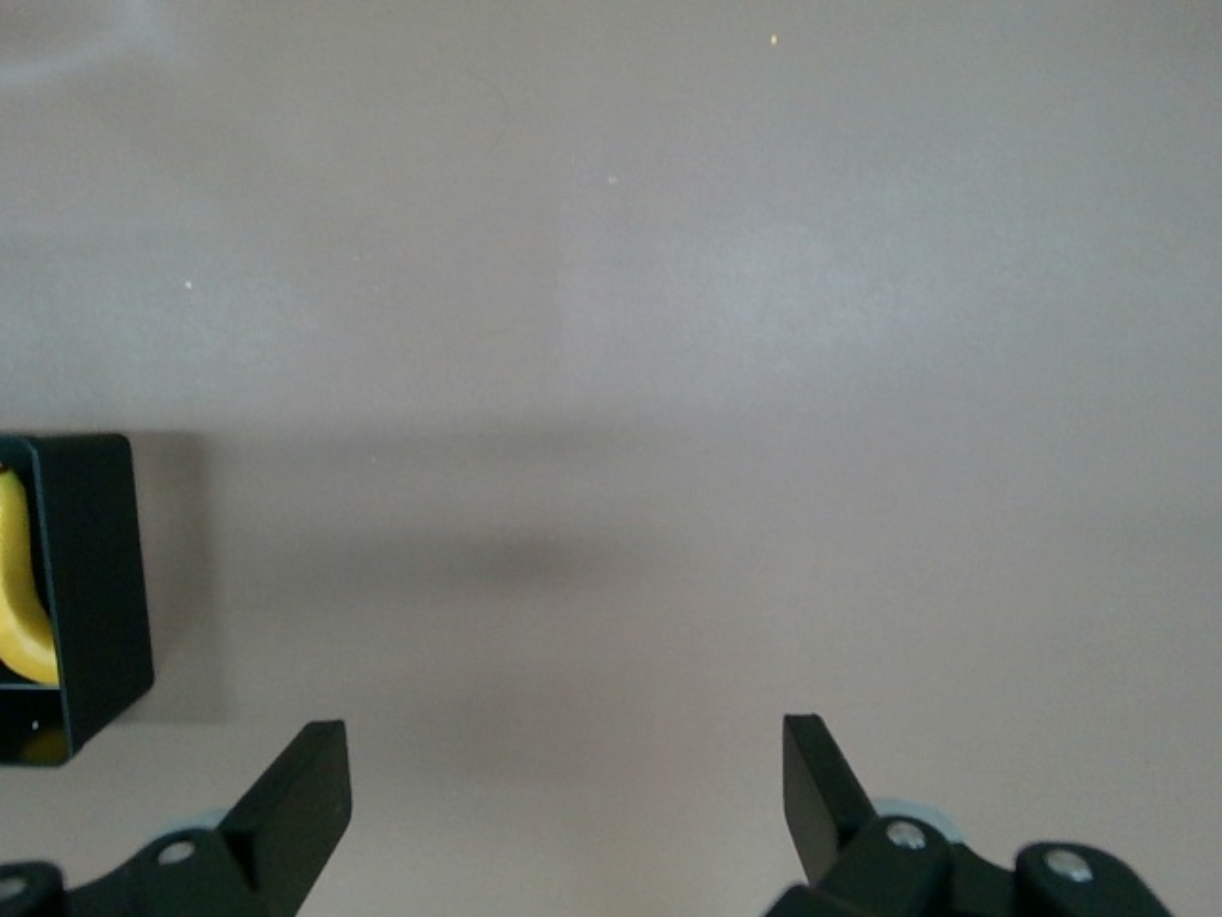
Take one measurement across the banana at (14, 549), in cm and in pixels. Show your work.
Real span ≈ 15.9 cm
Opposite edges: (4, 468), (31, 678)
Span in pixels = √((31 - 4)² + (678 - 468)²) = 212 px
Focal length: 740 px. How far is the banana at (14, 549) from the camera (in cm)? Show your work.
Distance = focal length · real span / span in pixels = 740 · 15.9 / 212 = 55.5 cm
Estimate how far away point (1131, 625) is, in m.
0.557
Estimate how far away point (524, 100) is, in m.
0.535
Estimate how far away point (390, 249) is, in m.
0.558
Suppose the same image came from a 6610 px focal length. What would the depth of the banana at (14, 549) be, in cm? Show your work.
Distance = focal length · real span / span in pixels = 6610 · 15.9 / 212 = 495.8 cm
